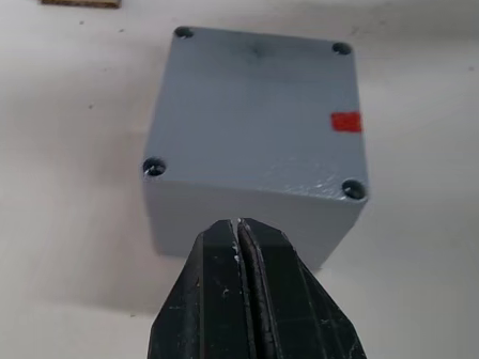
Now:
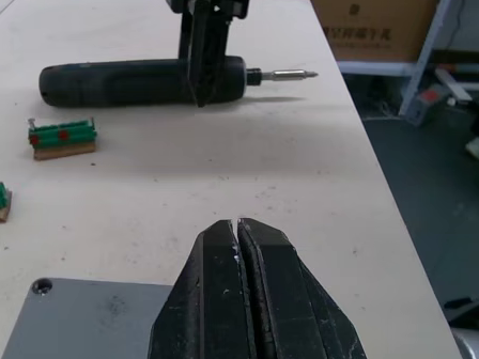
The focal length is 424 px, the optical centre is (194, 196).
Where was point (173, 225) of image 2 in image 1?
[283, 28]
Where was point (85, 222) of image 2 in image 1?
[195, 16]
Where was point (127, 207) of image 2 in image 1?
[237, 7]
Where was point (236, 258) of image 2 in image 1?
on the gripper
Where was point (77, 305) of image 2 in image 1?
[224, 45]
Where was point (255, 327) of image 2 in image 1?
on the gripper
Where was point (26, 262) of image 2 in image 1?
[141, 43]
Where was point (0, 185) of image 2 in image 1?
out of view
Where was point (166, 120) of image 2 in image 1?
out of view
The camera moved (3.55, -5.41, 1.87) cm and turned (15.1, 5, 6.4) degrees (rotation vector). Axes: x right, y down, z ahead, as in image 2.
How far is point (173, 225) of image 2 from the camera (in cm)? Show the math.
Match in image 1: (283, 28)
Lens distortion: small
Without the rotation = (283, 28) rotated by (-15.1, -5, -6.4) degrees = (229, 143)
Parallax in y = 143 - 225 = -82 px
Pixels from centre = 143 - 196 = -53 px
Depth = (focal length * move down - pixels from centre * move ahead) / parallax = (424 * (-5.41) - (-53) * 1.87) / (-82) = (-2293.84 - (-99.11)) / (-82) = -2194.73 / (-82) = 26.8 cm
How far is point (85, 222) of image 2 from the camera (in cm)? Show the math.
Match in image 1: (195, 16)
Lens distortion: small
Without the rotation = (195, 16) rotated by (-15.1, -5, -6.4) degrees = (146, 139)
Parallax in y = 139 - 222 = -83 px
Pixels from centre = 139 - 196 = -57 px
Depth = (focal length * move down - pixels from centre * move ahead) / parallax = (424 * (-5.41) - (-57) * 1.87) / (-83) = (-2293.84 - (-106.59)) / (-83) = -2187.25 / (-83) = 26.4 cm
